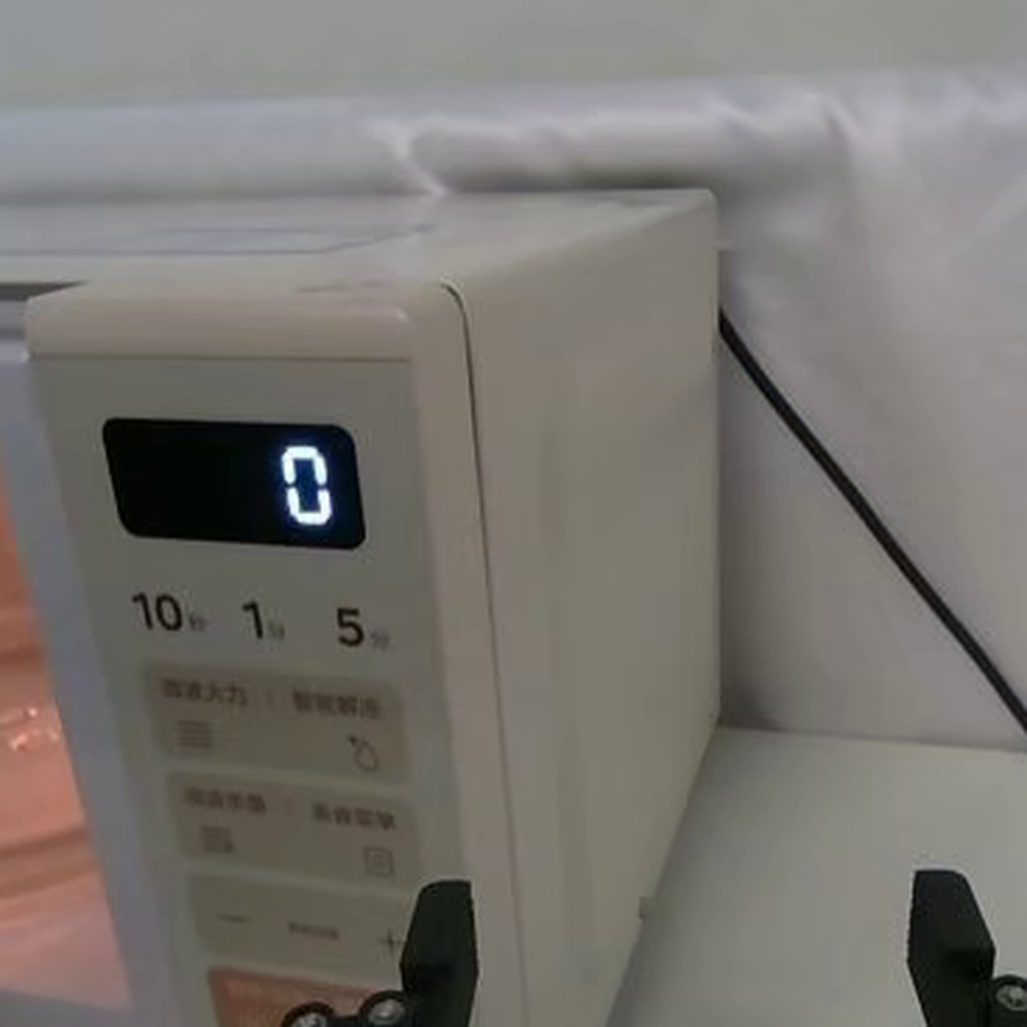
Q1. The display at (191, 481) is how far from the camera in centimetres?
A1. 20.6 centimeters

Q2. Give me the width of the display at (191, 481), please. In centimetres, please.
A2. 2.4 centimeters

